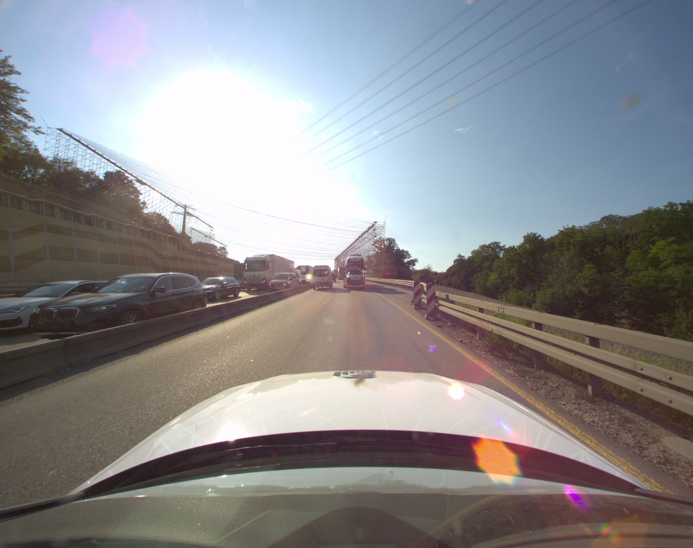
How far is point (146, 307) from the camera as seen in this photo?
7197 millimetres

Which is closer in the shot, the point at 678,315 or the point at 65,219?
the point at 678,315

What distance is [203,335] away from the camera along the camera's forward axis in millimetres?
6732

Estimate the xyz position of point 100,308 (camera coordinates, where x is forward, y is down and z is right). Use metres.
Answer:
(6.31, 0.86, -6.10)

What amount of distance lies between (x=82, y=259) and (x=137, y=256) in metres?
15.0

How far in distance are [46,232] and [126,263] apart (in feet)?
57.2

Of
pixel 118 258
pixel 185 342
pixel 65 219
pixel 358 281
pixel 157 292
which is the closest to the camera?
pixel 185 342

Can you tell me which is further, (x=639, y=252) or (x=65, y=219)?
(x=639, y=252)

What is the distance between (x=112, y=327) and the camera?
533 centimetres

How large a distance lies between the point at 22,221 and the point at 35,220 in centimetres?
201

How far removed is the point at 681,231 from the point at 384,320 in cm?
11274

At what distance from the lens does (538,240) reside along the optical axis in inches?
2808

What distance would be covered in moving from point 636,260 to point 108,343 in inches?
4356

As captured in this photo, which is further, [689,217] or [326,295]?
[689,217]

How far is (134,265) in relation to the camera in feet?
210

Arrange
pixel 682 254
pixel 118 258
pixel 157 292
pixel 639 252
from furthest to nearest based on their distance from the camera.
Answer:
pixel 639 252 → pixel 682 254 → pixel 118 258 → pixel 157 292

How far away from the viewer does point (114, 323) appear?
20.6 ft

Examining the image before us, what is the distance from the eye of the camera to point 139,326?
591cm

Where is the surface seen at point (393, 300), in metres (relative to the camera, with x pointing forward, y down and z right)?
(15.38, 1.64, 2.50)

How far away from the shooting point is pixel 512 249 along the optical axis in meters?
73.6

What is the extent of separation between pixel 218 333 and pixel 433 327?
19.6ft

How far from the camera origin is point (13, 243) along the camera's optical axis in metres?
39.7

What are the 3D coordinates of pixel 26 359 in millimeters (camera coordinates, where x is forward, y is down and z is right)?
(3934, 1306, -4922)
